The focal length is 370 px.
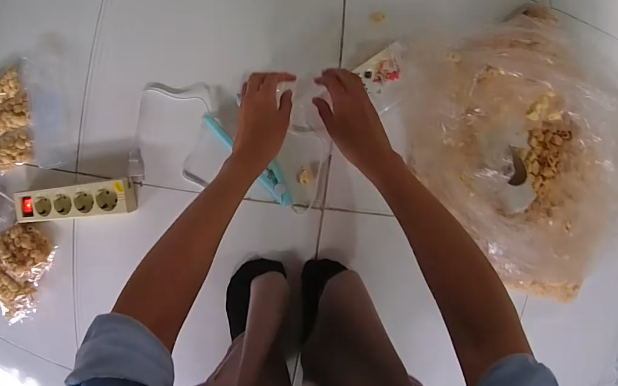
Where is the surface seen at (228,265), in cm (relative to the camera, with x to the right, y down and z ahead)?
(-11.7, 10.8, 53.4)

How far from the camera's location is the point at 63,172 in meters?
0.513

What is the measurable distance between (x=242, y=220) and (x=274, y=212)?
4.9 cm

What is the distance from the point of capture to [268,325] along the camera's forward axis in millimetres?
353

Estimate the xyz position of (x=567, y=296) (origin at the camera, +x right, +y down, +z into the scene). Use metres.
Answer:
(0.494, 0.204, 0.555)

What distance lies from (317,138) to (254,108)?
13.8 centimetres

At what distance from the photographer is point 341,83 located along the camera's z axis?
1.416ft

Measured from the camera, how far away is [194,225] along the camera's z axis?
1.078 ft

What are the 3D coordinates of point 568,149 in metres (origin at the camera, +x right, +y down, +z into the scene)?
(0.442, -0.060, 0.509)

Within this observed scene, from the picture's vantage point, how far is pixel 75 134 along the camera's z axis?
507mm

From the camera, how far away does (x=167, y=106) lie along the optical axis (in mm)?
509

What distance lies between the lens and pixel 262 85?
1.411ft

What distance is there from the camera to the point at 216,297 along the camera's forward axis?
1.724ft

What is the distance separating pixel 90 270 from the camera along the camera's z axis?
538 millimetres

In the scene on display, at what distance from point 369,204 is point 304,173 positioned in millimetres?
106

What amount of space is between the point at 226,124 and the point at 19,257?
0.426 m

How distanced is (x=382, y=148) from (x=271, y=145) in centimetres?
12.5
